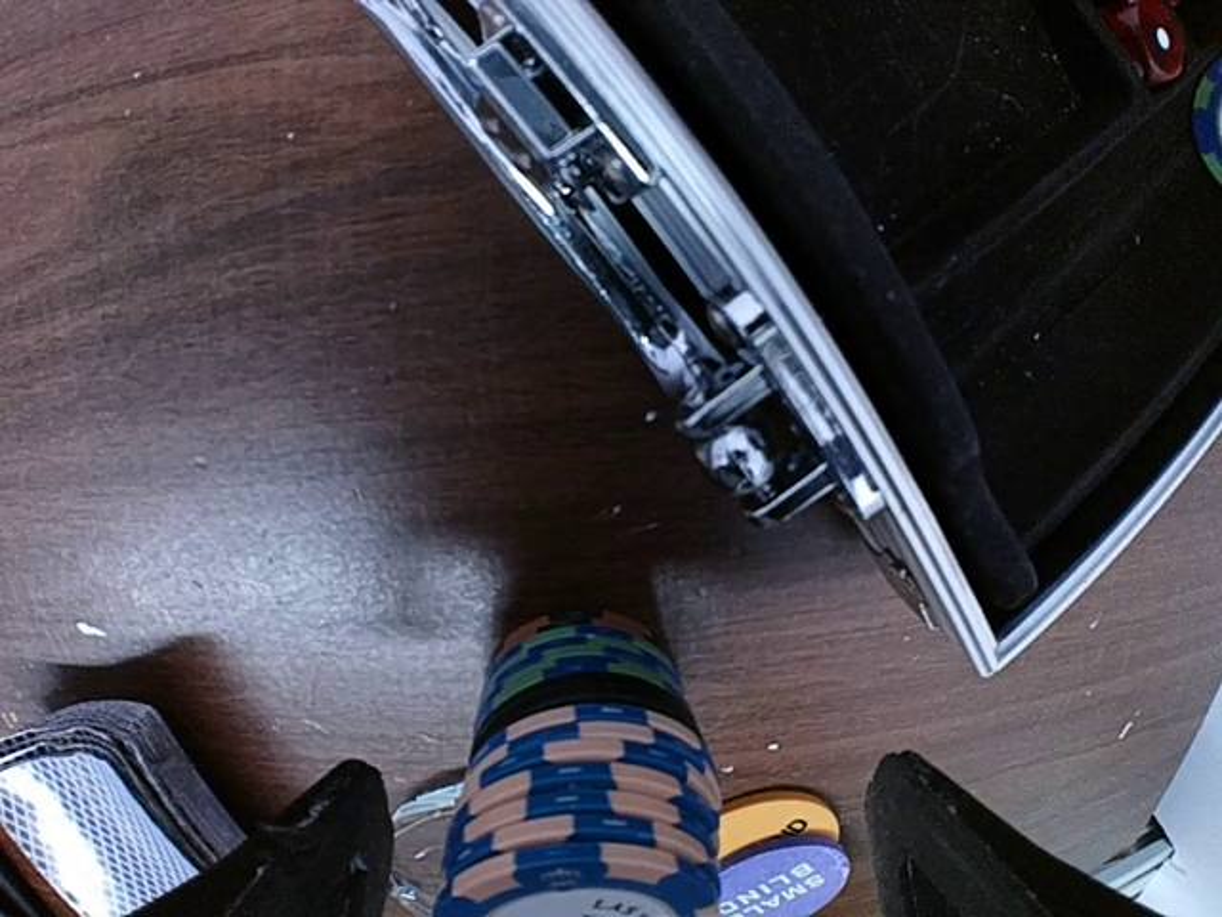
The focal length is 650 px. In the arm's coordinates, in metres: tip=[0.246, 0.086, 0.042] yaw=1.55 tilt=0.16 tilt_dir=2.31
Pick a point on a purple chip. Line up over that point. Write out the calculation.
Purple chip: at (791, 877)
Going straight down, the gripper lands at: (608, 675)
Offset right in the picture: about 0.048 m
Offset up in the picture: about -0.076 m
Picture right, in the arm's axes = (cos(yaw), sin(yaw)) = (cos(1.55), sin(1.55)) = (0.021, 1.000)
Picture up, in the arm's axes = (-sin(yaw), cos(yaw)) = (-1.000, 0.021)
Move = offset right * picture right + offset up * picture up = 0.048 * (0.021, 1.000) + (-0.076) * (-1.000, 0.021) = (0.077, 0.046) m
Goal = tip + move = (0.246, 0.086) + (0.077, 0.046) = (0.323, 0.132) m
Distance to move = sqrt(0.077^2 + 0.046^2) = 0.090 m
Already lined up (within 0.02 m)? 0.090 >= 0.02, so no
